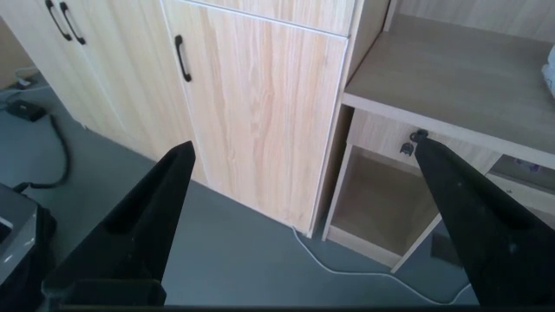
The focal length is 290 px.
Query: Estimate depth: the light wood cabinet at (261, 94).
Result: 27.3 inches
